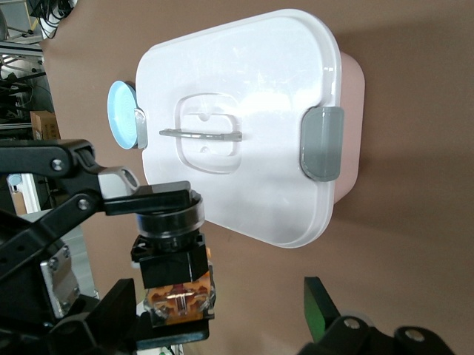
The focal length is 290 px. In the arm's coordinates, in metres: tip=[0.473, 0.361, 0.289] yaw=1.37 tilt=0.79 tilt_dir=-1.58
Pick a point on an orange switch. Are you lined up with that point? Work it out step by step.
Orange switch: at (174, 277)
Spot straight below the gripper: (219, 282)
Error right in the image ≈ 0.004 m
Error up in the image ≈ 0.020 m
Image right, in the arm's axes = (cos(yaw), sin(yaw)) = (cos(1.37), sin(1.37)) = (0.199, 0.980)
Image up, in the arm's axes = (-sin(yaw), cos(yaw)) = (-0.980, 0.199)
Move = error right × image right + error up × image up = 0.004 × (0.199, 0.980) + 0.020 × (-0.980, 0.199) = (-0.019, 0.008) m
New position = tip + move = (0.473, 0.361) + (-0.019, 0.008) = (0.454, 0.369) m
Distance to move = √((-0.019)² + 0.008²) = 0.021 m
Lined up (within 0.02 m)? 0.021 ≥ 0.02, so no
